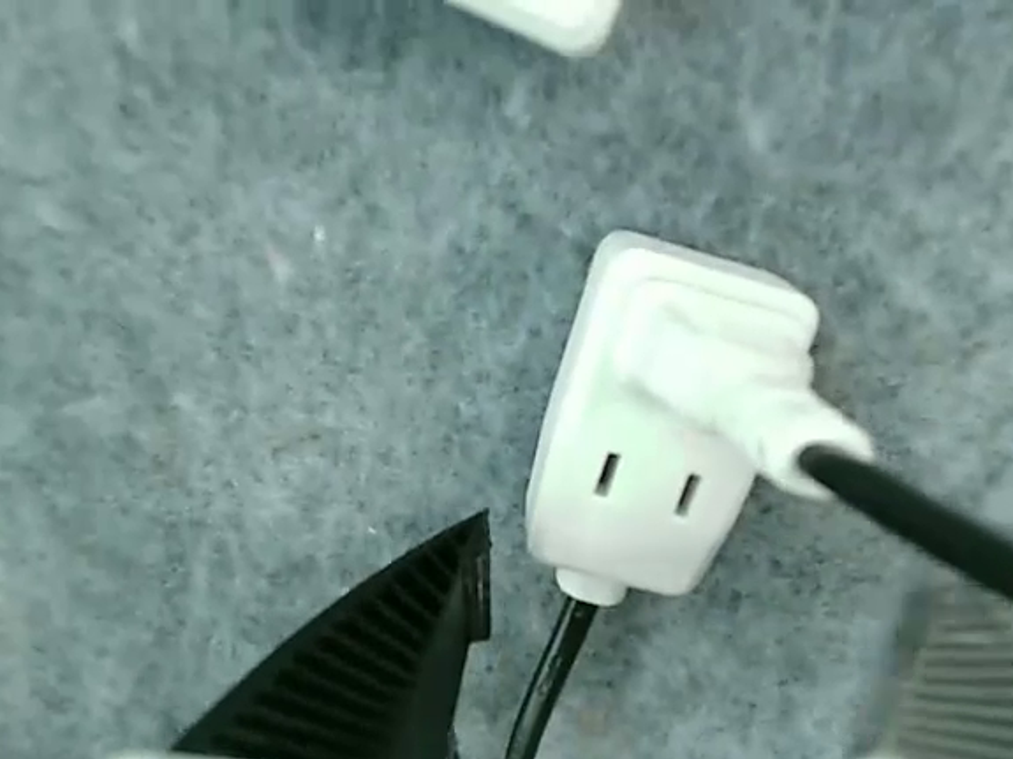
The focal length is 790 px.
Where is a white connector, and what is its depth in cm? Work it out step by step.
Pixel: (666, 449)
Endpoints: (663, 592), (755, 270)
Size in the image = √((755 − 663)² + (592 − 270)²) = 335 px
Physical size ≈ 4.8 cm
Distance from the camera = focal length × physical size ÷ size in the image = 790 × 4.8 ÷ 335 = 11.3 cm
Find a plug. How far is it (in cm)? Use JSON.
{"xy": [573, 27], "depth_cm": 8.6}
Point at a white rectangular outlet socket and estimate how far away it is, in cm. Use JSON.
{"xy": [647, 527], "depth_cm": 11.1}
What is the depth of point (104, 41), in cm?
10.7
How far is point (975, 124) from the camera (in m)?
0.11
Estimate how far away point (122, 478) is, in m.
0.14
